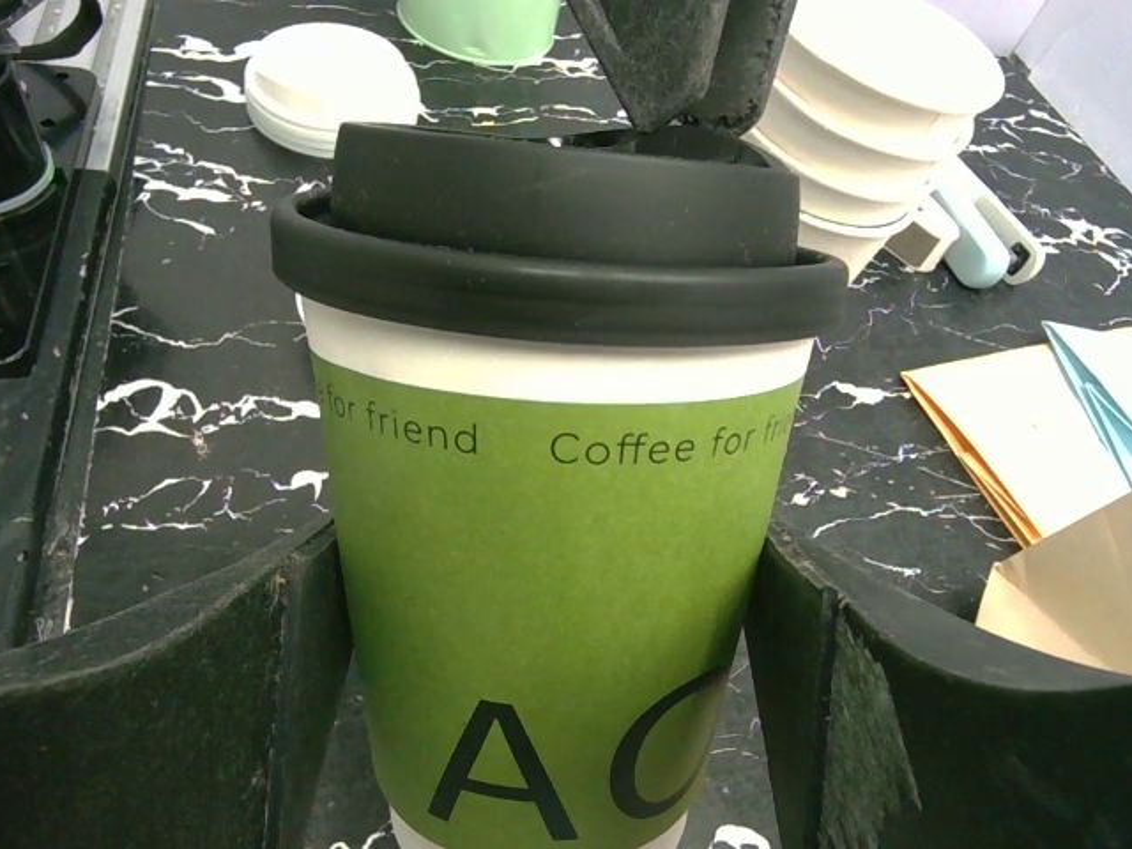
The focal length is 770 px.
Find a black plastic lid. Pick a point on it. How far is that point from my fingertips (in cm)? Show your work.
Where the fingertips would meet: at (549, 523), depth ≈ 14.9 cm
Black plastic lid: at (529, 299), depth ≈ 8.4 cm
Ahead = object depth − fingertip depth = 8.4 − 14.9 = -6.5 cm
Right of the fingertips ≈ 0.1 cm
Down from the fingertips ≈ -3.2 cm
Total distance = √(ahead² + right² + down²) = √((-6.5)² + 0.1² + (-3.2)²) = 7.2 cm
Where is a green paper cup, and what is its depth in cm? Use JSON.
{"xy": [487, 43], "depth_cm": 48.5}
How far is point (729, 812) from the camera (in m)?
0.257
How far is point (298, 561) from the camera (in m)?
0.113
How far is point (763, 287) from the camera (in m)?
0.090
